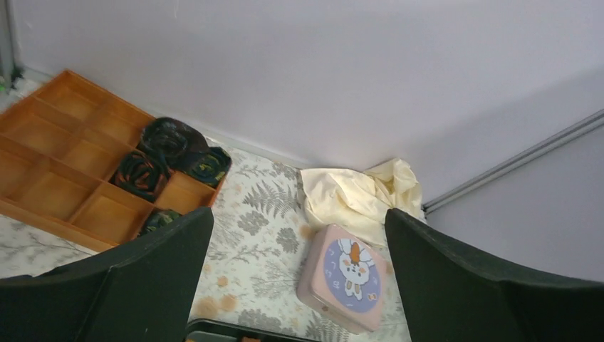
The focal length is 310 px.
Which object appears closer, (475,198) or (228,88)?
(228,88)

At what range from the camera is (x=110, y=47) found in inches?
21.75

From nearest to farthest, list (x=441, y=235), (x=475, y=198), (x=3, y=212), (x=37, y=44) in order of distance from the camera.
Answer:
(x=441, y=235)
(x=3, y=212)
(x=37, y=44)
(x=475, y=198)

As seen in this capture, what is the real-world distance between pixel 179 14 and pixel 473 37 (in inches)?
21.24

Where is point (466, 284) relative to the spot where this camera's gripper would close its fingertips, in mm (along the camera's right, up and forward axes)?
(43, -9, -72)

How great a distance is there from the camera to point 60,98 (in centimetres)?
54.0

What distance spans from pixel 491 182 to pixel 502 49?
495 mm

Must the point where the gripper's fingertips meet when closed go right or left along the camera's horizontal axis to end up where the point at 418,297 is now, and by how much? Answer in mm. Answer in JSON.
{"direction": "right", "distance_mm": 43}

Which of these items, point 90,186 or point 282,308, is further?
point 282,308

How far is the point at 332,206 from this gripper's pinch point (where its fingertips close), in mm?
637

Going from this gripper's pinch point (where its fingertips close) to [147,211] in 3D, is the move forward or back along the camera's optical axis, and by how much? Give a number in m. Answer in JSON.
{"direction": "forward", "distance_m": 0.363}

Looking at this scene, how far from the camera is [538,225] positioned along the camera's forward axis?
0.832 metres

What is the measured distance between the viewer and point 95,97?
22.41 inches

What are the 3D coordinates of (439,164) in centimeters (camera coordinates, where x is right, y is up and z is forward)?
(40.9, 3.1, 92.2)

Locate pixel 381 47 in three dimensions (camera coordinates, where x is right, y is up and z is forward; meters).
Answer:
(0.149, 0.244, 0.586)

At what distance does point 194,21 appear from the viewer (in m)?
0.521

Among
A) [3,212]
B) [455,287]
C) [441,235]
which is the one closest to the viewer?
[455,287]

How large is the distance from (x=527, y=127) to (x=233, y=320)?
0.863m

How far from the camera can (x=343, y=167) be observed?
2.963ft

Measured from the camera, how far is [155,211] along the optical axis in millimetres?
504

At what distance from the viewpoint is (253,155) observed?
2.534ft

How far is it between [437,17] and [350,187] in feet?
1.492

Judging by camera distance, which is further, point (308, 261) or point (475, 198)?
point (475, 198)

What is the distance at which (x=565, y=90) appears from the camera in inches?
28.16

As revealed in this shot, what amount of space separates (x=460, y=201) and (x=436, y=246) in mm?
1070

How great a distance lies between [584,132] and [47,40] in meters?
1.234

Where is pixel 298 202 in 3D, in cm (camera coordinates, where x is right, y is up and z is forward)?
(-1.3, -7.1, 77.4)
